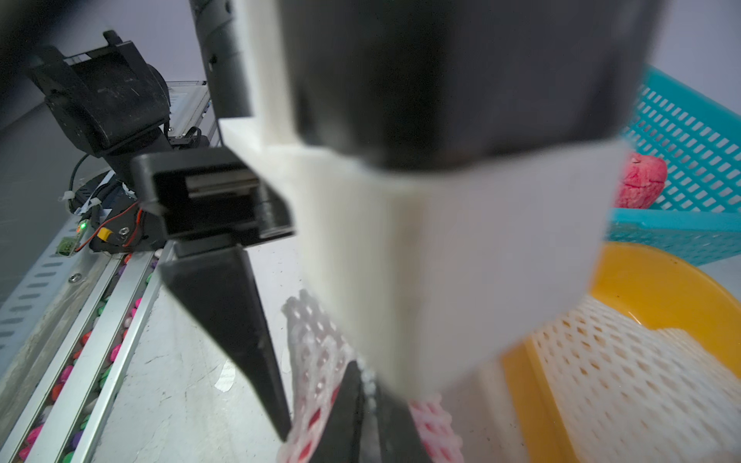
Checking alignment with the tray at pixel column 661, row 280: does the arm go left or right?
right

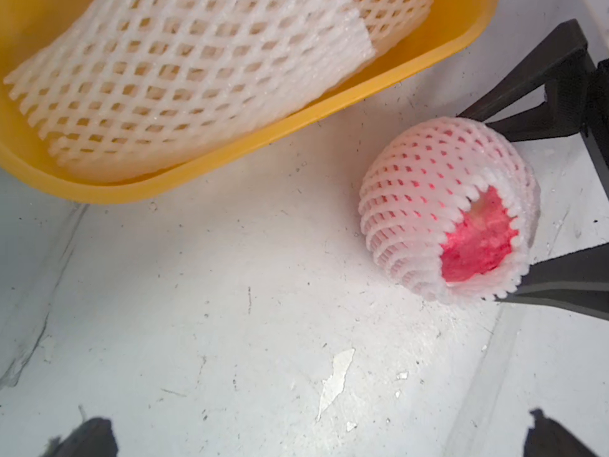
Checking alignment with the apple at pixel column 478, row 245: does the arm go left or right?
right

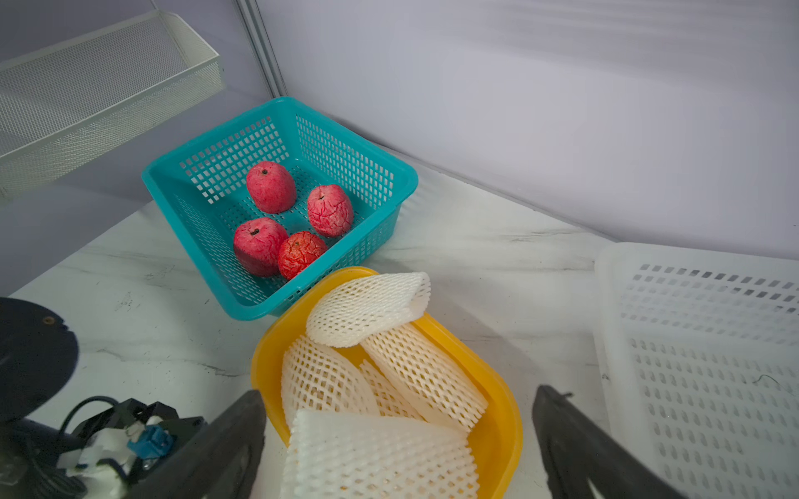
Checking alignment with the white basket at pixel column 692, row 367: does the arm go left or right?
right

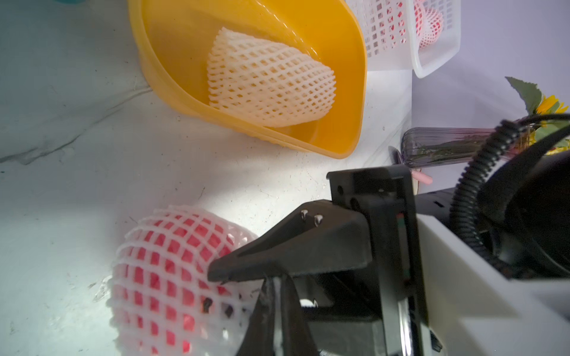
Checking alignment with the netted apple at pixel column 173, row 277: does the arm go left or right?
left

